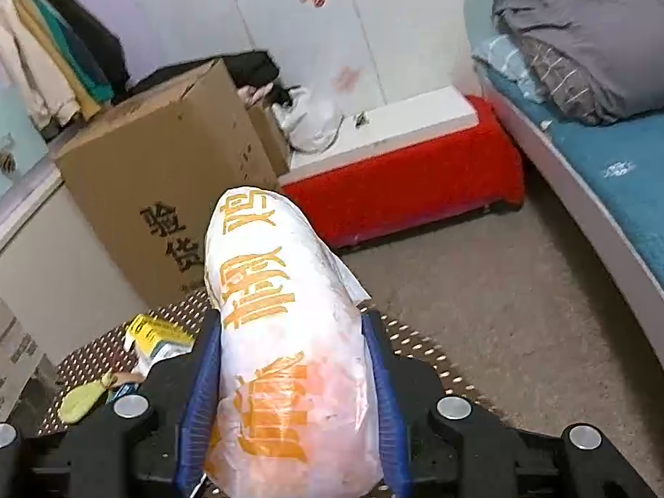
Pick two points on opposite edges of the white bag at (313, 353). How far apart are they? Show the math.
Physical size ≈ 3.4 cm
Edge pixels: (221, 353), (369, 353)
Size in pixels = 369 − 221 = 148 px
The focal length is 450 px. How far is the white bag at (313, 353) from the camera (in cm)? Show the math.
Depth = focal length × physical size ÷ size in pixels = 450 × 3.4 ÷ 148 = 10.3 cm
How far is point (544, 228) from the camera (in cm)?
131.0
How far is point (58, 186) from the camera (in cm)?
108.5
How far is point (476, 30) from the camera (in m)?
1.423
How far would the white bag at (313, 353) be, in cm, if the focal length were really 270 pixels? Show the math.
Depth = focal length × physical size ÷ size in pixels = 270 × 3.4 ÷ 148 = 6.2 cm
